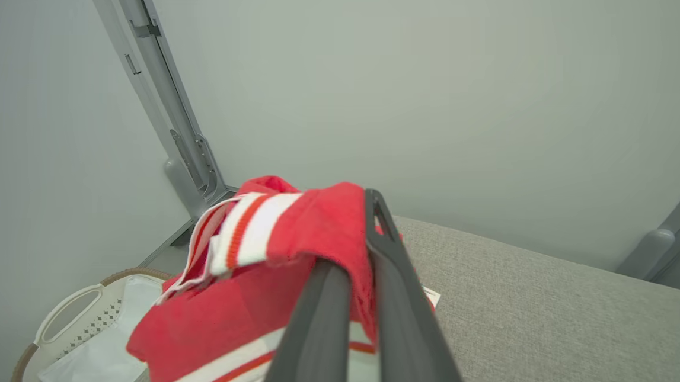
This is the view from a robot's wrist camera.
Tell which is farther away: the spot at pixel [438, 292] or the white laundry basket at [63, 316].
the white laundry basket at [63, 316]
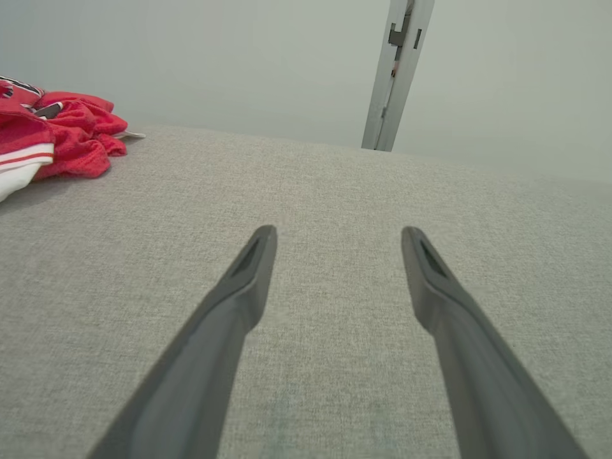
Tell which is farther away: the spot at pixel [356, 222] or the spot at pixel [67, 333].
the spot at pixel [356, 222]
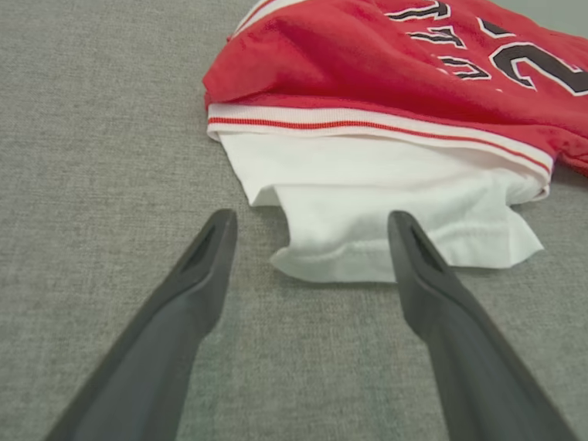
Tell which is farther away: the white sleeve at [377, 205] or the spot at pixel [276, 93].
the spot at pixel [276, 93]
